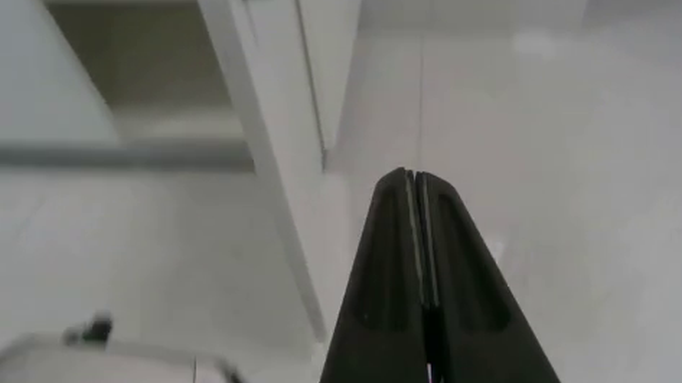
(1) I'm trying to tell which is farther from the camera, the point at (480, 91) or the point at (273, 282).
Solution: The point at (480, 91)
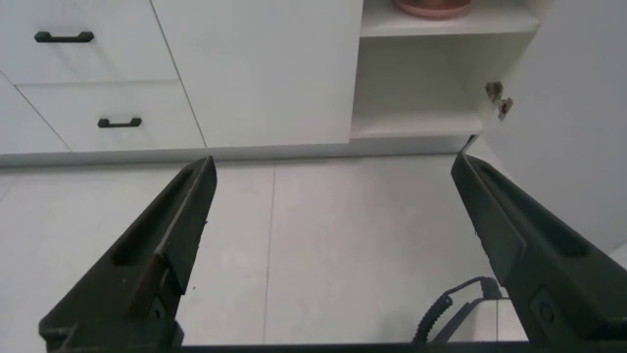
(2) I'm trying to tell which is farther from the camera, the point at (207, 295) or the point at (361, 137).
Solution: The point at (361, 137)
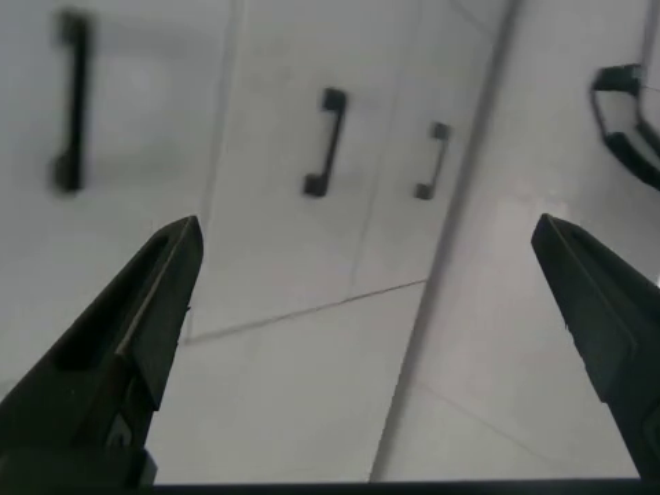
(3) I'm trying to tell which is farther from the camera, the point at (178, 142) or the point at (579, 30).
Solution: The point at (579, 30)
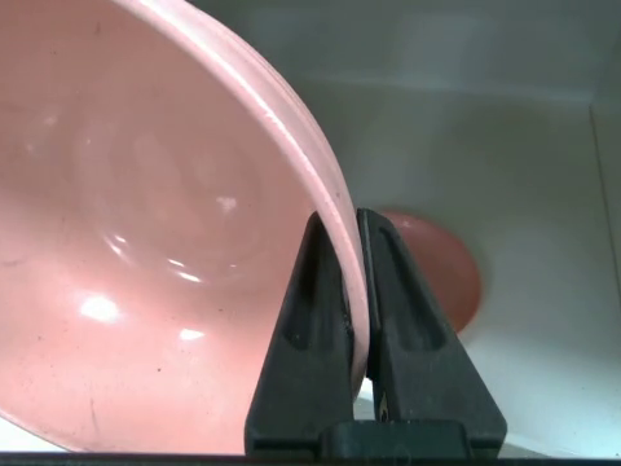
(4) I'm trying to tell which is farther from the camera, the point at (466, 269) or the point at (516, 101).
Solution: The point at (516, 101)
